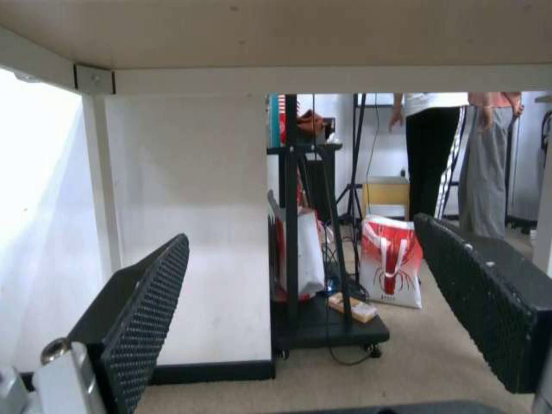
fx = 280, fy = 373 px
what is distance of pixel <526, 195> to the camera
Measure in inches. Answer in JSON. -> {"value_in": 104.1}
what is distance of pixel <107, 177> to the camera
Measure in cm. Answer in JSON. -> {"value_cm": 73.5}
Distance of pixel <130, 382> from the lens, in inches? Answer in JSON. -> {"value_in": 3.0}
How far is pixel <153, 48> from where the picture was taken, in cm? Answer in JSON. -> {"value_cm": 54.3}
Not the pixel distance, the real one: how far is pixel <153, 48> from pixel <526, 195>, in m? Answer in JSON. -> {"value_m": 3.337}
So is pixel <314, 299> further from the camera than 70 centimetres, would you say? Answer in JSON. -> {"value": true}
